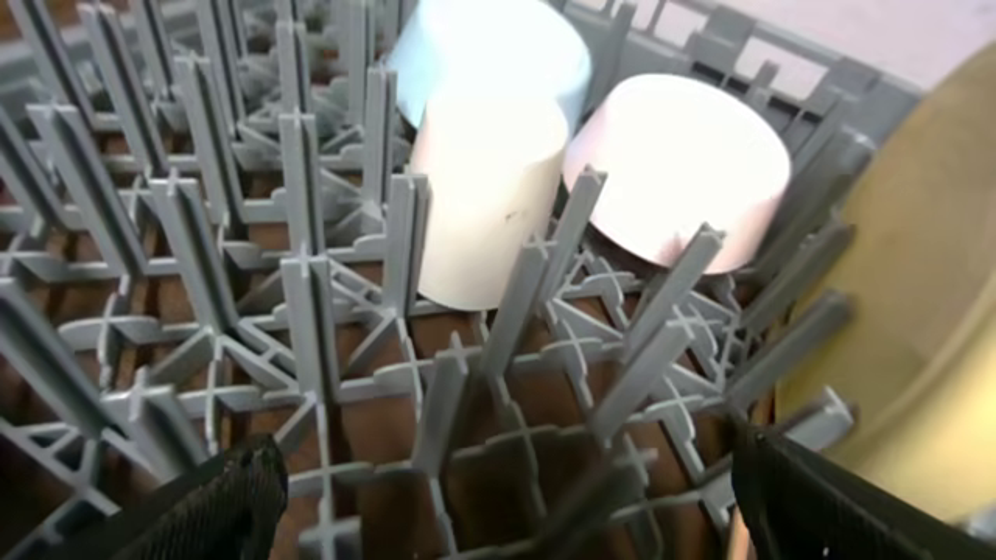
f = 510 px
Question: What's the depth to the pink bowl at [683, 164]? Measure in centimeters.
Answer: approximately 23.0 cm

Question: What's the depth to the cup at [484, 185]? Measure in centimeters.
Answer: approximately 19.1 cm

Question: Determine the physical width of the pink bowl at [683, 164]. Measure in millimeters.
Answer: approximately 103 mm

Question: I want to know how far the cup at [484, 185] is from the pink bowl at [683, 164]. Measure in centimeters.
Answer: approximately 9.9 cm

